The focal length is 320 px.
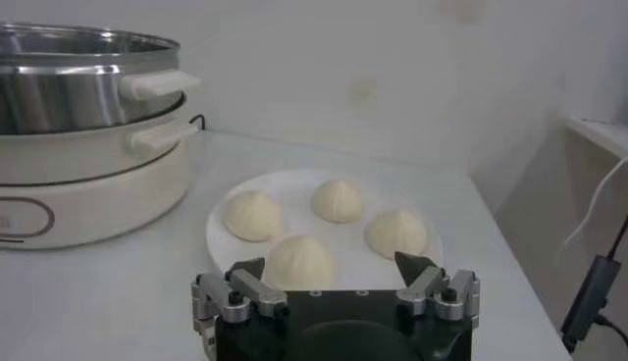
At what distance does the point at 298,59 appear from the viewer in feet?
2.15

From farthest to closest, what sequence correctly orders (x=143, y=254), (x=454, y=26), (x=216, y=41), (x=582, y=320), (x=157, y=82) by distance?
(x=216, y=41), (x=454, y=26), (x=582, y=320), (x=143, y=254), (x=157, y=82)

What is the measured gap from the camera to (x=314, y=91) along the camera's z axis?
68.1 cm

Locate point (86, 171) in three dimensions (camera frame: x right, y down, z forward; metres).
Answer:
(-0.253, -0.017, 0.353)

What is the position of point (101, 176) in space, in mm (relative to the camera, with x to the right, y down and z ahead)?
(-245, -12, 365)

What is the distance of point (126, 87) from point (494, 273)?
49.9cm

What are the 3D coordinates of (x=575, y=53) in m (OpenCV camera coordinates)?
(0.463, -0.238, 0.571)

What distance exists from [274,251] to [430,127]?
18.20 inches

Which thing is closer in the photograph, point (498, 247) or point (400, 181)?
point (498, 247)

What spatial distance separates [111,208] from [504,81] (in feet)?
2.25

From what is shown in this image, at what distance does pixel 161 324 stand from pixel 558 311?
3.014 ft

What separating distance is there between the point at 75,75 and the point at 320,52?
0.44 metres

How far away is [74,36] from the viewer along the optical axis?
50.2 centimetres

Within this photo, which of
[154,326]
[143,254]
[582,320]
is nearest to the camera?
[154,326]

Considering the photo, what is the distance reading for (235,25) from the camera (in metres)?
0.65

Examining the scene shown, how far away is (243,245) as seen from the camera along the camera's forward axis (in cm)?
40.9

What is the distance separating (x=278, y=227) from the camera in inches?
17.47

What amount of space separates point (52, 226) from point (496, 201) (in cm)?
79.7

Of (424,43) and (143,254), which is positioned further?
(424,43)

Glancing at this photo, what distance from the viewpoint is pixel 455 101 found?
64.3 centimetres

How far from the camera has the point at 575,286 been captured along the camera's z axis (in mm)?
759

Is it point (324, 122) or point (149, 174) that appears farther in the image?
point (324, 122)

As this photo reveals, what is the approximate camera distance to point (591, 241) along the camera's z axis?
27.42 inches
